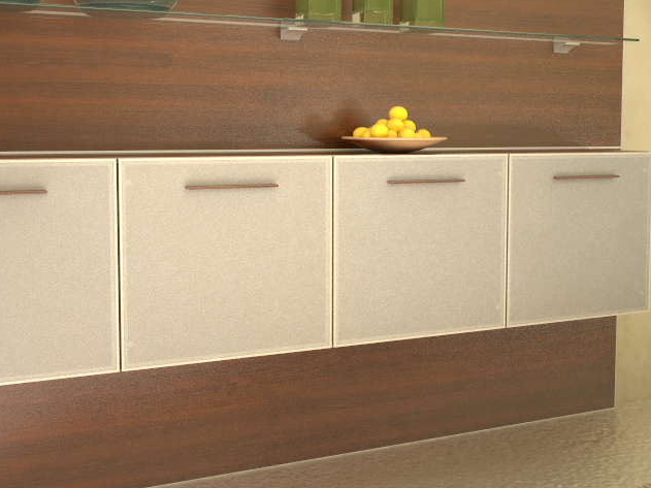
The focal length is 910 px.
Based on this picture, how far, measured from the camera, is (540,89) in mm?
3328

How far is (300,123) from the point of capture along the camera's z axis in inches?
117

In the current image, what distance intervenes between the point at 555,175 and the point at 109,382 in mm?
1554

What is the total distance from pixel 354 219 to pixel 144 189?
0.62m

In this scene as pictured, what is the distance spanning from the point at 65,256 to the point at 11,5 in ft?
2.15

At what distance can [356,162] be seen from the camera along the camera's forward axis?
2683 mm

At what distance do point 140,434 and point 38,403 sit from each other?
32 centimetres

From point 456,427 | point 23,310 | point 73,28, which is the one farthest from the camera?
point 456,427

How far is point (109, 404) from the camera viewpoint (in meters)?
2.83

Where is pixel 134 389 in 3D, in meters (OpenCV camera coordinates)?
(-0.58, 0.44, 2.86)

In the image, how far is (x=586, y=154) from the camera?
3.02m

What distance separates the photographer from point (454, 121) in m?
3.20

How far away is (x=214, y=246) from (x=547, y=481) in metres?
1.31

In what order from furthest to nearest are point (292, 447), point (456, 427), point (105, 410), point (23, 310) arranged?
point (456, 427), point (292, 447), point (105, 410), point (23, 310)

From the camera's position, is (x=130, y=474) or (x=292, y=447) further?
(x=292, y=447)

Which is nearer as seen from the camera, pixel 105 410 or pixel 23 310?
pixel 23 310

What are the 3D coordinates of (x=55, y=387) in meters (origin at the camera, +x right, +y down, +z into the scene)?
(-0.79, 0.42, 2.76)

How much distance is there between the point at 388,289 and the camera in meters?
2.78

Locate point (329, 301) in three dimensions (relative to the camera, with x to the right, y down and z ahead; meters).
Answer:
(0.01, 0.17, 2.70)

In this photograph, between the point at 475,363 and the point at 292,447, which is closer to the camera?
the point at 292,447

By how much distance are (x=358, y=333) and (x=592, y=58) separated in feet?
4.89

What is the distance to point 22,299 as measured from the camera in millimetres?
2358

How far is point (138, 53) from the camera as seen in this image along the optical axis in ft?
8.96
